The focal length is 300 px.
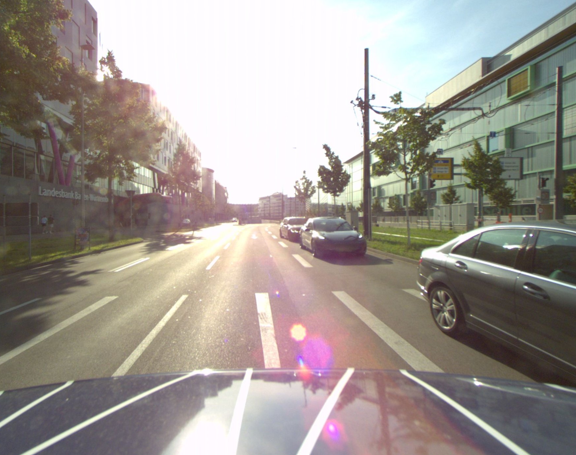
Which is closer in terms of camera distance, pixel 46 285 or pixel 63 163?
pixel 46 285

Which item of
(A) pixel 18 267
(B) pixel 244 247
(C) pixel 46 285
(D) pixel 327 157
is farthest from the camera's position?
(D) pixel 327 157

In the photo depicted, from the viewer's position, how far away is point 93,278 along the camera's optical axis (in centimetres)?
818

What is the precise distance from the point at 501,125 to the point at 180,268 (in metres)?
55.9

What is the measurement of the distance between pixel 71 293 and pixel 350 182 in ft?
60.4

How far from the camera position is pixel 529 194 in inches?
1786

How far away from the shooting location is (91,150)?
18.4m

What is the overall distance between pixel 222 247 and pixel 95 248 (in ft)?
22.4

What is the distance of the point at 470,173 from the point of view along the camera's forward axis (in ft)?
78.5

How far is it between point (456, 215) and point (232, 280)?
924 inches

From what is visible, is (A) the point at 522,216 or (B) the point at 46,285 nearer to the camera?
(B) the point at 46,285

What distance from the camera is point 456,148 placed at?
59.6 m

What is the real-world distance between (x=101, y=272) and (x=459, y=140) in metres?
64.2

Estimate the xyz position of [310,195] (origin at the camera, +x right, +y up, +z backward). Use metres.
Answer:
(2.25, 3.58, -33.97)

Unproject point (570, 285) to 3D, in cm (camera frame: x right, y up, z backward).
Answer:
(321, -66, -393)

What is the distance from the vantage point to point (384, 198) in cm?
7765

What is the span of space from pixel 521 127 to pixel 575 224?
49.4 ft

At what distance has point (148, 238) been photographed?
22.6m

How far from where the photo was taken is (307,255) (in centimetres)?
1259

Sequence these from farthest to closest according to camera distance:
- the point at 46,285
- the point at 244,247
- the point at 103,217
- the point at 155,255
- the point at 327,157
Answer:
1. the point at 103,217
2. the point at 327,157
3. the point at 244,247
4. the point at 155,255
5. the point at 46,285

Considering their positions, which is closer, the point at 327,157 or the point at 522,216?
the point at 327,157

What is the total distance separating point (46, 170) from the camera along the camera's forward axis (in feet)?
90.9

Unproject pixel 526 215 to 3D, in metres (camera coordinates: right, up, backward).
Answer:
(32.26, 1.69, -45.90)
